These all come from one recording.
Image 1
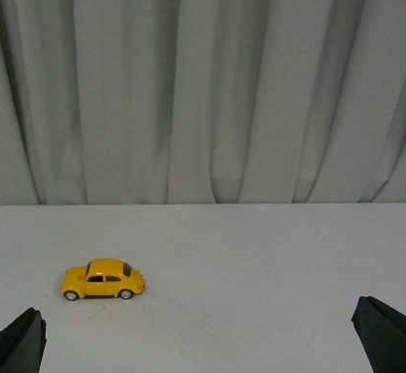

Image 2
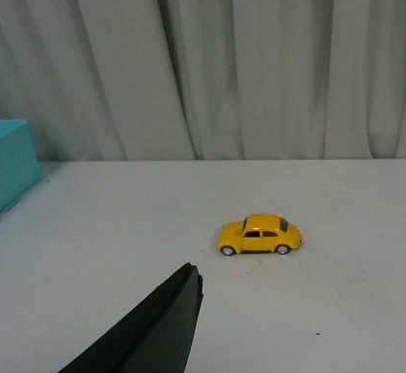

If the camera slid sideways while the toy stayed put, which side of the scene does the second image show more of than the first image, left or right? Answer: left
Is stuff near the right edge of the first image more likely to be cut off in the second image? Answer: yes
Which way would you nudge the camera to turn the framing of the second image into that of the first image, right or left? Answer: right
